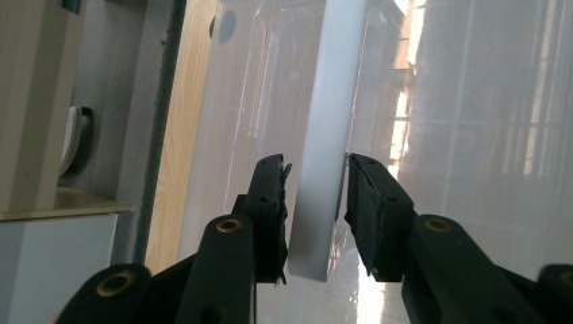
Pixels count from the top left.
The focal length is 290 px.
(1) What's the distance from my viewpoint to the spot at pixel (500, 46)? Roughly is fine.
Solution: 0.25 m
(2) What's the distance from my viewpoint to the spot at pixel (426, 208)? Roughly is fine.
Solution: 0.27 m
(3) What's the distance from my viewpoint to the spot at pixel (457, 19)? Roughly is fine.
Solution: 0.27 m
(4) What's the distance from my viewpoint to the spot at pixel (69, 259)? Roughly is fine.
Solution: 1.20 m
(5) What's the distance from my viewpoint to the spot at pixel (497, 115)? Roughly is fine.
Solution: 0.25 m
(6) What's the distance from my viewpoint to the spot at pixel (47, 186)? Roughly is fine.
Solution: 1.13 m
